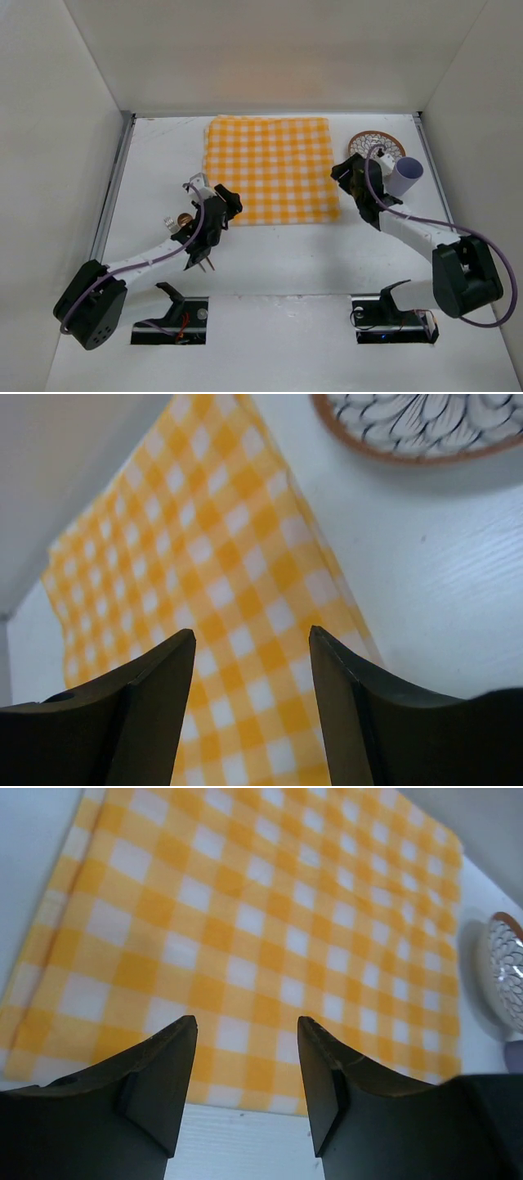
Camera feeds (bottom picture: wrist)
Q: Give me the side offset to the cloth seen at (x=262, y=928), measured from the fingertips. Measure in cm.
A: right by 0.6 centimeters
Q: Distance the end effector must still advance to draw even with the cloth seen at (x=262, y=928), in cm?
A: 13.6 centimeters
